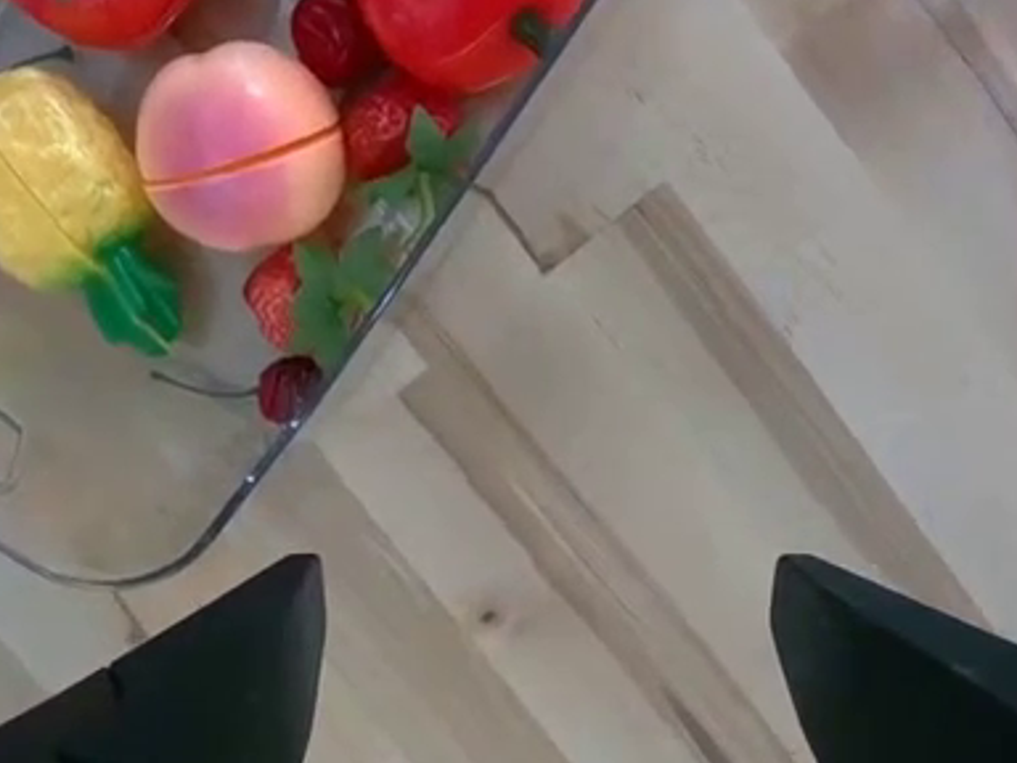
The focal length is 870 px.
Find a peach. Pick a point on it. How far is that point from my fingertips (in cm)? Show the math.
Where the fingertips would meet: pixel (575, 592), depth ≈ 10.9 cm
Peach: pixel (237, 147), depth ≈ 21.0 cm
Ahead = object depth - fingertip depth = 21.0 - 10.9 = 10.1 cm
Right of the fingertips ≈ -7.2 cm
Down from the fingertips ≈ -9.1 cm
Total distance = sqrt(ahead^2 + right^2 + down^2) = sqrt(10.1^2 + (-7.2)^2 + (-9.1)^2) = 15.4 cm
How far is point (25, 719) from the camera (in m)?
0.07
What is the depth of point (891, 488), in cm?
25.4
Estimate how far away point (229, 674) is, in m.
0.07
